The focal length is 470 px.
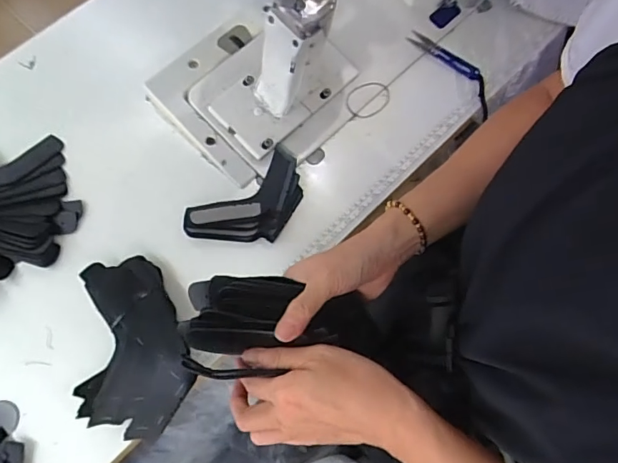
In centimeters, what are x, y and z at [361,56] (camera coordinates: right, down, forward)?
(8.0, -26.5, 71.7)

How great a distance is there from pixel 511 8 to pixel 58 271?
0.785 metres

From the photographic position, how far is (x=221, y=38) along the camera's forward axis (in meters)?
0.701

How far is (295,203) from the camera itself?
632 millimetres

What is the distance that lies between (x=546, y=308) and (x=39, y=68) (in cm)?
78.4

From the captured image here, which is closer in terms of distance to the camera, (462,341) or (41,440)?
(462,341)

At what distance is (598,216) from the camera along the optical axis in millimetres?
224

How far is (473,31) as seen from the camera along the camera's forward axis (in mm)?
749

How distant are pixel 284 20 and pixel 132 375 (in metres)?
0.427

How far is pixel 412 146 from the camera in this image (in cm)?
68.2

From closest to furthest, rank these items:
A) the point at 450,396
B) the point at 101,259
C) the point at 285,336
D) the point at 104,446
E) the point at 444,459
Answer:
the point at 444,459
the point at 285,336
the point at 450,396
the point at 104,446
the point at 101,259

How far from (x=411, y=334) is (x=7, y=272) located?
49.6 centimetres

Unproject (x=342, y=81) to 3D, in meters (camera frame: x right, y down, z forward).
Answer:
(0.049, -0.223, 0.702)

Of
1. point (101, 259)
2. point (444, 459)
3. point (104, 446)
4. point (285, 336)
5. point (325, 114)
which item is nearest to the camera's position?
point (444, 459)

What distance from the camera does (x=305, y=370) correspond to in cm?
33.3

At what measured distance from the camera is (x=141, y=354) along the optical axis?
0.535m

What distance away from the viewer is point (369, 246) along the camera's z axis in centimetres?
37.6

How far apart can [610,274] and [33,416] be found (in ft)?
1.987

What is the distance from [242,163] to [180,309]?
211 millimetres

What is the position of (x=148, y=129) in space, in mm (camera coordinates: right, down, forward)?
(-235, -149, 691)

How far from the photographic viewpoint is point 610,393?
20.7 cm

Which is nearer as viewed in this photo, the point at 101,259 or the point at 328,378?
the point at 328,378

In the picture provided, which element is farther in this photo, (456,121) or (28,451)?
(456,121)
